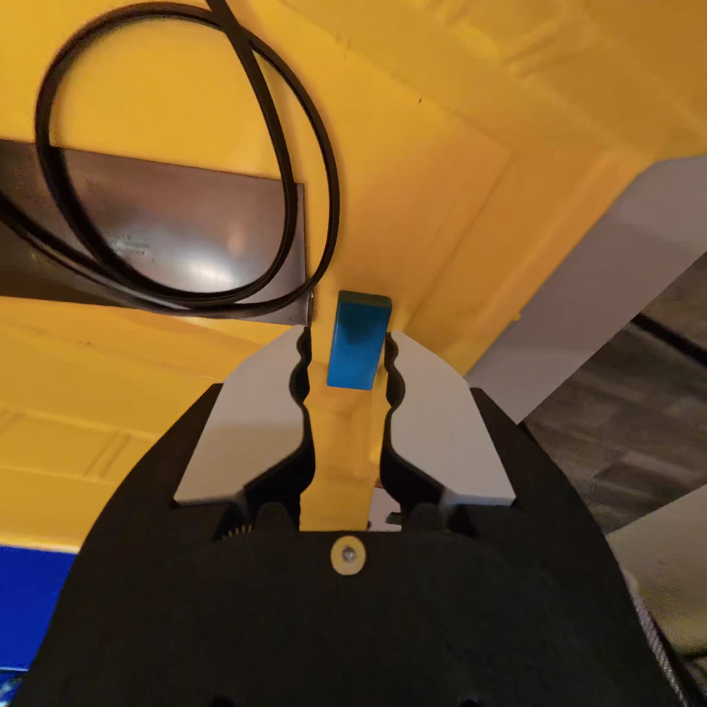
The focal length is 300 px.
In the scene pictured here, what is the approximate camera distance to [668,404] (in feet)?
4.36

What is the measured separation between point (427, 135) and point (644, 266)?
0.15 meters

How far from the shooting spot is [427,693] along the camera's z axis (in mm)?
37

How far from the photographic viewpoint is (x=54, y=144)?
122mm

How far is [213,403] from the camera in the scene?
87 millimetres

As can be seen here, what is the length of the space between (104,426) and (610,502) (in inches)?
101.56

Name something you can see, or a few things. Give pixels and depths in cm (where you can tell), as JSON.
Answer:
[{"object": "looped black cable", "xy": [183, 191]}, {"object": "dark flat sheet", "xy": [172, 237], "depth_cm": 14.3}, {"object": "small blue block", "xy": [357, 344], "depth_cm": 16.8}, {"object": "yellow bin", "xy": [421, 191], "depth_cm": 13.8}]

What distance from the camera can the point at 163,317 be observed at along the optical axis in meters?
0.17

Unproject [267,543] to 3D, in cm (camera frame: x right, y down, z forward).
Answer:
(-1.5, 3.3, 5.2)

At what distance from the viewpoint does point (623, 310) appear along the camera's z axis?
0.19 m

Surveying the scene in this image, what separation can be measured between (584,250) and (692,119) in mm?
109

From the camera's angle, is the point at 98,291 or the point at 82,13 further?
the point at 98,291

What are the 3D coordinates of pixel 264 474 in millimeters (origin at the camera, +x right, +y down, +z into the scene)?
(-20, 27, 66)

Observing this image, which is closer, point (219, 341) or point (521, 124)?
point (521, 124)

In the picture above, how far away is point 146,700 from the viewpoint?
0.121 feet

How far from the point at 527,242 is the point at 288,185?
9.9 centimetres

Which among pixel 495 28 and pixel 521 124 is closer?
pixel 495 28

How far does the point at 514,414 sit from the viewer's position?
23.9 centimetres
